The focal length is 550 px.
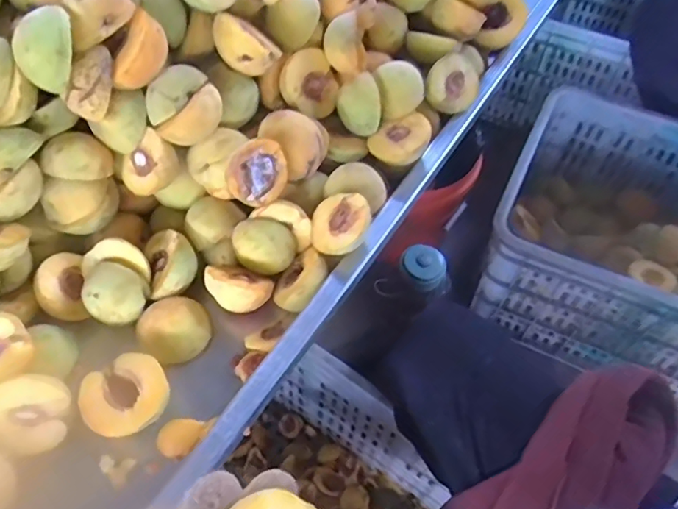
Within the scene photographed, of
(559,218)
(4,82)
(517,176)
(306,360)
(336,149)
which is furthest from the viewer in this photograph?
(559,218)

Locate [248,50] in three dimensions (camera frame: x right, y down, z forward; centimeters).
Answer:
(-8.5, -19.2, 51.4)

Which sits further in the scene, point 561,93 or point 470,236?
point 470,236

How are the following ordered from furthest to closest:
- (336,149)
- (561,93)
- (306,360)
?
(561,93) → (306,360) → (336,149)

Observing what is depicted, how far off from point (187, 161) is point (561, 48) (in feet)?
3.011

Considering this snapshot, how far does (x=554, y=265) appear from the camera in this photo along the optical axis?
2.639 ft

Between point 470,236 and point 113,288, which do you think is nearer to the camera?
point 113,288

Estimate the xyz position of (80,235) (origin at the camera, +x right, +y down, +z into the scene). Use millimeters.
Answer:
(-253, -19, 535)

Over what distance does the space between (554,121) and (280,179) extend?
27.55 inches

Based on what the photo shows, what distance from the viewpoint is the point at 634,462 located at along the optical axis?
16.65 inches

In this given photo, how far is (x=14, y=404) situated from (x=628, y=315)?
81.8 centimetres

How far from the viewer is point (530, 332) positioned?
3.218 feet

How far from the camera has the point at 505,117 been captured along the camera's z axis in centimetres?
132.0

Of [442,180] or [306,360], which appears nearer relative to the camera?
[306,360]

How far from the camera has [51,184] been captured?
1.659 feet

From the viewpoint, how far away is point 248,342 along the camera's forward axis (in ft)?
1.689

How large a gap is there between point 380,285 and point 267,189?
299 millimetres

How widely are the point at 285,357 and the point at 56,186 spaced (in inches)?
10.44

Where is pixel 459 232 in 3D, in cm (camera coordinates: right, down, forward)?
(23.9, -4.5, 108.7)

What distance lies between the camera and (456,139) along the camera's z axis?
23.72 inches

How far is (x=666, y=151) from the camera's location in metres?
1.052

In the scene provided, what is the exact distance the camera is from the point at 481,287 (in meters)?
0.943

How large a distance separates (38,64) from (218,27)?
0.162 meters
